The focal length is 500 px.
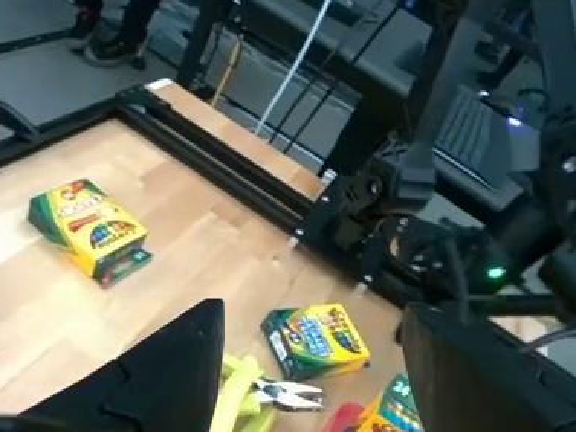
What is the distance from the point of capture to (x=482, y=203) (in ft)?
3.06

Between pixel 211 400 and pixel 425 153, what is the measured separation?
52.6 centimetres

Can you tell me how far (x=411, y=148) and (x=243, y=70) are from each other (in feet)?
9.32

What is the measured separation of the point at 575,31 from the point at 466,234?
0.651ft

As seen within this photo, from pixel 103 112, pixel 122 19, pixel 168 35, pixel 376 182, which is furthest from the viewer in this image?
pixel 168 35

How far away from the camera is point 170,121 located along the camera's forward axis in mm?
726

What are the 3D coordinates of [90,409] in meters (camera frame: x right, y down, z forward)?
(-0.024, 0.024, 0.058)

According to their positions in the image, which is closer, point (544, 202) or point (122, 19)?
point (544, 202)

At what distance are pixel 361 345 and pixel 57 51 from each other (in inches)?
102.06

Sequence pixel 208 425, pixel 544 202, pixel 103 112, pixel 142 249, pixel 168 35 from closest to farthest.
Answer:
pixel 208 425 → pixel 544 202 → pixel 142 249 → pixel 103 112 → pixel 168 35

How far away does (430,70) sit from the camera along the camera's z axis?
0.56 m

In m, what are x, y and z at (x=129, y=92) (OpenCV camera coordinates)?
(-0.233, -0.181, 0.719)

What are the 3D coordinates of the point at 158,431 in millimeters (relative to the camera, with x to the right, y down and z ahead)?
(-17, 28, 63)

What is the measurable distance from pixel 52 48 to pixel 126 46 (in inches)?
15.00

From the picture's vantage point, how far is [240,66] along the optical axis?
10.750 feet

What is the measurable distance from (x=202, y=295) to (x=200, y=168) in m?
0.22

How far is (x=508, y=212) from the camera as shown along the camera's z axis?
1.546 ft

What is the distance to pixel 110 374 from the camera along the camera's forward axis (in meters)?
0.07

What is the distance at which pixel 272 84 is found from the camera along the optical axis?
3296 millimetres

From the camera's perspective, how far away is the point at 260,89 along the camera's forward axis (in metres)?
3.15

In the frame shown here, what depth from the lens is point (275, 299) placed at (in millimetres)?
574

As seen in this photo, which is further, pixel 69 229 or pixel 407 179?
pixel 407 179
